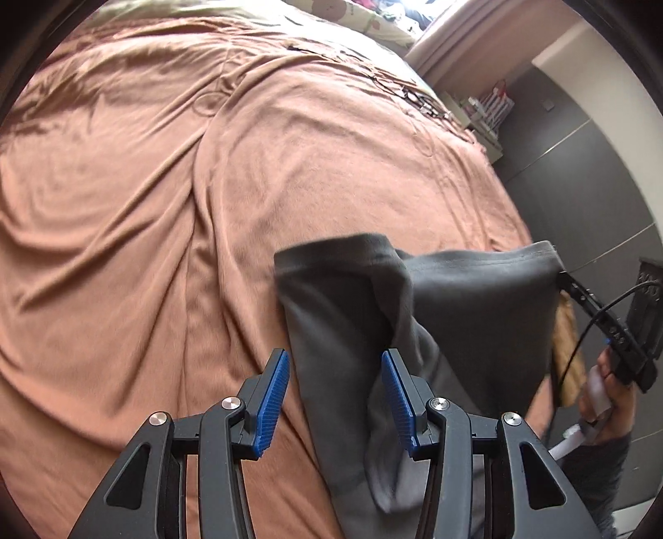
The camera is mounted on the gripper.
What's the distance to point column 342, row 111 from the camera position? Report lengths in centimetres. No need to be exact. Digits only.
34
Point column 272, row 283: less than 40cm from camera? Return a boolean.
true
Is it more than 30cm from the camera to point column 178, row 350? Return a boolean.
false
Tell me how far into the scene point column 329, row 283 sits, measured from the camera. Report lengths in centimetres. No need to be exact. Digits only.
18
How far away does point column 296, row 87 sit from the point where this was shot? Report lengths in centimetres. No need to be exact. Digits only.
31
